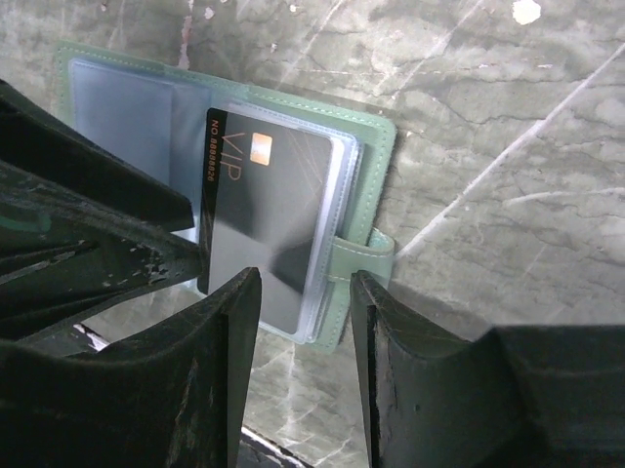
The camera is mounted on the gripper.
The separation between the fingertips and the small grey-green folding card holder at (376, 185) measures 4 cm.
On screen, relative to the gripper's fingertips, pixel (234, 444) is lower.
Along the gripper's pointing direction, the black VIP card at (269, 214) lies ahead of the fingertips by 2 cm.
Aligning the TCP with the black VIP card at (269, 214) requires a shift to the left.
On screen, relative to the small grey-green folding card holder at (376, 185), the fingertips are lower.
